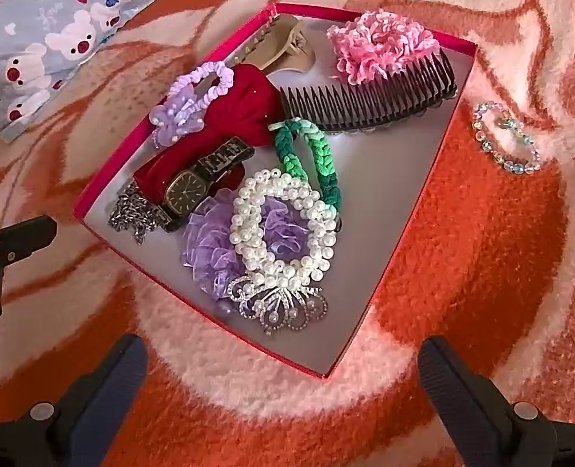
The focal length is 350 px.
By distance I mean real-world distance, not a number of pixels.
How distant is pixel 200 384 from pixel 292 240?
94 mm

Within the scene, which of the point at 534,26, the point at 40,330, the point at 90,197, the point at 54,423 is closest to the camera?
the point at 54,423

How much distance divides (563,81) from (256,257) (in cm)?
33.4

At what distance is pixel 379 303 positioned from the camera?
0.195 m

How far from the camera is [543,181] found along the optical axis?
0.723 feet

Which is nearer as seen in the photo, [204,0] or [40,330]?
[40,330]

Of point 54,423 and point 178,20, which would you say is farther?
point 178,20

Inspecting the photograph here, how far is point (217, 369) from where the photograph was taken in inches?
7.19

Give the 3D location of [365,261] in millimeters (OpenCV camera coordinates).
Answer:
(45, 16, 200)

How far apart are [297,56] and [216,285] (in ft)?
0.687

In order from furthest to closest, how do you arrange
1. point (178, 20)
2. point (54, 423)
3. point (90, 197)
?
point (178, 20) → point (90, 197) → point (54, 423)

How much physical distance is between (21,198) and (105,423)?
29.7cm

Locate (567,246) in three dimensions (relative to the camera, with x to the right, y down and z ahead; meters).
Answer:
(0.189, 0.008, 0.184)

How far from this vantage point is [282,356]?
0.180 meters

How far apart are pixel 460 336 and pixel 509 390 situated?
44 millimetres

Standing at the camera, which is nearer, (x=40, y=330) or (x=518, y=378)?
(x=518, y=378)

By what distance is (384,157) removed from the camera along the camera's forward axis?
23.0 cm

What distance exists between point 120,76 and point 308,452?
40.9 cm

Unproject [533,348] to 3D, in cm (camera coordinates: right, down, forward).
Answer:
(13.9, 6.4, 15.6)

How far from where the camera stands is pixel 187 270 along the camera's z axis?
216 millimetres

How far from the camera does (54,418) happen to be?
6.3 centimetres

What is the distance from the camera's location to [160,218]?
223 millimetres

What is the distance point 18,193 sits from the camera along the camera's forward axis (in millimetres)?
281
